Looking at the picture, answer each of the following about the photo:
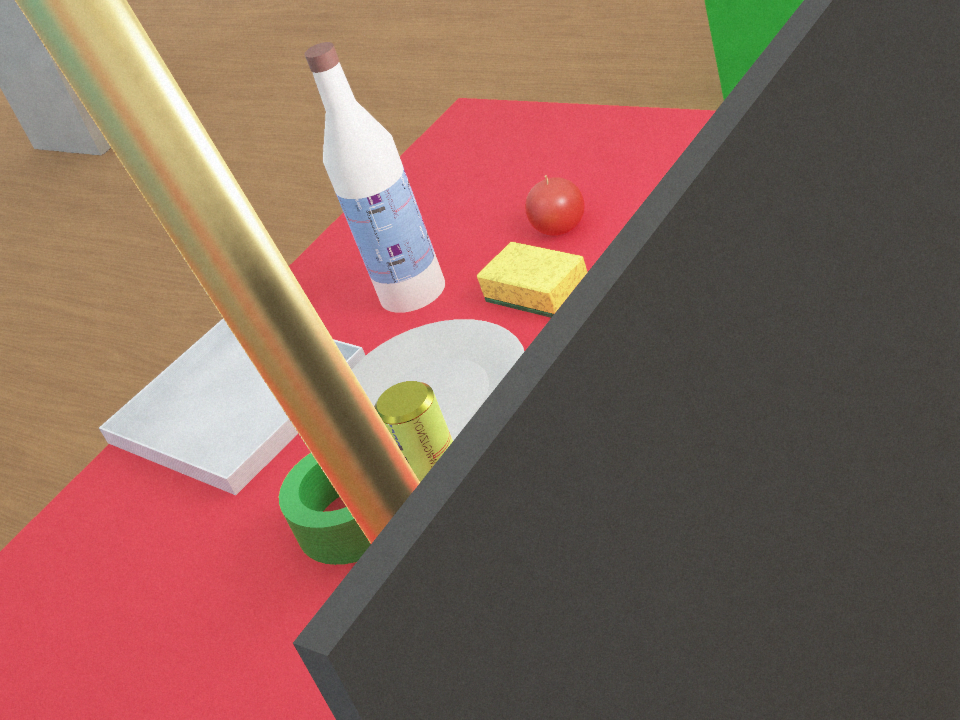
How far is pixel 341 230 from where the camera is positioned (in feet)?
5.411

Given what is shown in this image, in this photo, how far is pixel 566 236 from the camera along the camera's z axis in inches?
58.97

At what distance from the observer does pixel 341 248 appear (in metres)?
1.616

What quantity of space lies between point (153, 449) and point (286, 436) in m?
0.141

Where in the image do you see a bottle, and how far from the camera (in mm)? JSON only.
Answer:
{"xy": [374, 193], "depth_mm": 1380}

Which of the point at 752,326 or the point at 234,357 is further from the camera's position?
the point at 234,357

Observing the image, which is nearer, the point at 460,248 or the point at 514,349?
the point at 514,349

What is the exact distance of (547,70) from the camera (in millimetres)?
3667

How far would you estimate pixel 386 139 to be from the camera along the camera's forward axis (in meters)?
1.374

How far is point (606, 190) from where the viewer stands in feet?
5.081

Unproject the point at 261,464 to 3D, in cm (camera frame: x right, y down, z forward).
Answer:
(-21.5, 10.3, 132.6)

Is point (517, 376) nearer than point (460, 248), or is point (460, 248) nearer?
point (517, 376)

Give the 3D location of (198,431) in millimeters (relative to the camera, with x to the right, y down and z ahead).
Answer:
(-293, 75, 1403)

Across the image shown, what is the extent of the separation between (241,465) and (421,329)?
0.777 ft

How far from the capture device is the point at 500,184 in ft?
5.338

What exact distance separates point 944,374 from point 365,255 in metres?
0.599

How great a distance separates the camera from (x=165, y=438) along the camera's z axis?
141.0 centimetres

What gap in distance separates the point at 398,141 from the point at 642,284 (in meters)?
2.923
